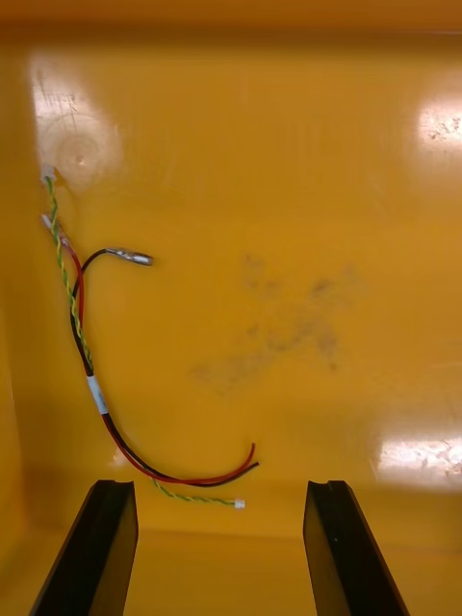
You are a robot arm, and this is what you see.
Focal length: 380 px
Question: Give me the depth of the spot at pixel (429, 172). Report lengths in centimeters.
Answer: 16.8 centimeters

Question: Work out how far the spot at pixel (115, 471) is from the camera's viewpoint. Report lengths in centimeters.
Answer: 21.6 centimeters

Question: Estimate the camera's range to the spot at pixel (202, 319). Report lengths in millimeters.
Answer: 190 millimeters

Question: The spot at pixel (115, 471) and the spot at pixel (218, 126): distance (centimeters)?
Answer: 19.0 centimeters

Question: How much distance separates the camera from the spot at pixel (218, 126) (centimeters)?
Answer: 16.6 centimeters

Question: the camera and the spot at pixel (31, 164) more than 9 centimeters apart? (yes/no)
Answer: yes

